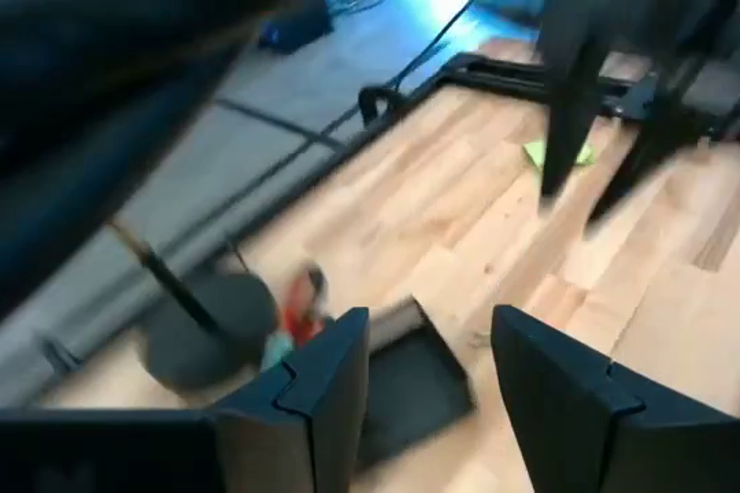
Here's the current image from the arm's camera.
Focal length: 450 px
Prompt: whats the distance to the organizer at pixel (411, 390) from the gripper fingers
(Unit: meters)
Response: 0.320

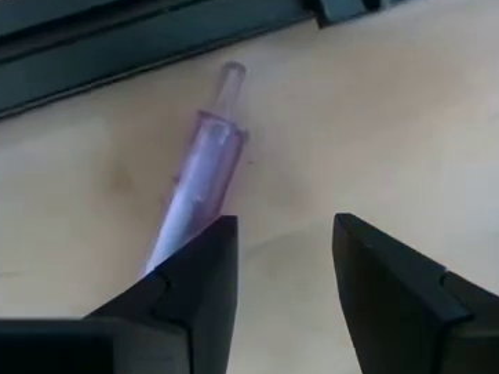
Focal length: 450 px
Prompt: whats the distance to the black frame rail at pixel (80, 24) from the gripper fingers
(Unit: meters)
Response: 0.066

